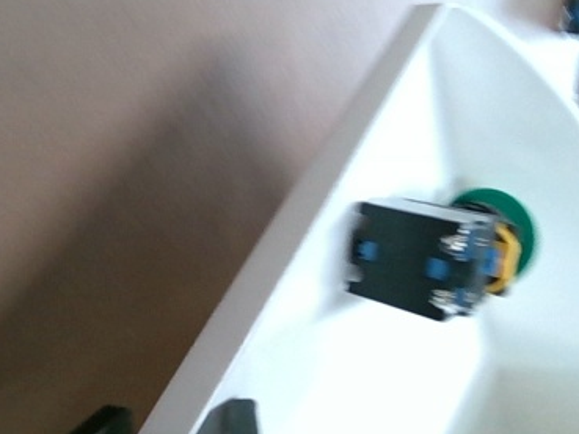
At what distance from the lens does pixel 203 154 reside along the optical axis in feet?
0.76

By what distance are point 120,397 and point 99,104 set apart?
11.2cm

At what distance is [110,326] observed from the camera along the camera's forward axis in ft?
0.70

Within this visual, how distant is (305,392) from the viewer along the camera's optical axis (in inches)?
7.34

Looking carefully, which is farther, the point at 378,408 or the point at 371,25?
the point at 371,25

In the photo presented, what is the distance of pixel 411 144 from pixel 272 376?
0.296ft

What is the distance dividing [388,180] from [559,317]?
5.88 inches

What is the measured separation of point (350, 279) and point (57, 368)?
4.03 inches

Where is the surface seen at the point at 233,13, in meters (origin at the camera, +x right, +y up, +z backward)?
(-0.021, 0.077, -0.225)

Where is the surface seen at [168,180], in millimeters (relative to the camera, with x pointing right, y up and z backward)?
(-45, 13, -220)

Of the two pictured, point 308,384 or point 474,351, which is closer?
point 308,384

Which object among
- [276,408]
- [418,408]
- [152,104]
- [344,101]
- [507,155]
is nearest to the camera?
[276,408]

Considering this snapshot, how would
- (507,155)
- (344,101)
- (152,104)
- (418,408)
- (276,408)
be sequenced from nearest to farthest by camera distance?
(276,408)
(152,104)
(507,155)
(418,408)
(344,101)

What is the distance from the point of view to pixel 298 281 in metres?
0.17

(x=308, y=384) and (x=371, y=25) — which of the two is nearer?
(x=308, y=384)

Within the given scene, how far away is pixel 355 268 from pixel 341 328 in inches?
0.84

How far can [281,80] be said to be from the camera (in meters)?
0.26

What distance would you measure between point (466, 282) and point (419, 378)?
0.341 feet

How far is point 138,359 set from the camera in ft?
0.75

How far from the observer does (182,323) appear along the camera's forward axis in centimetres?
24.6

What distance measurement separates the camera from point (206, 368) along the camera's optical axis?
5.25 inches

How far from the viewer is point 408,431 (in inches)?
10.58

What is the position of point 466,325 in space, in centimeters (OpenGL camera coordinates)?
(8.3, -5.1, -30.2)
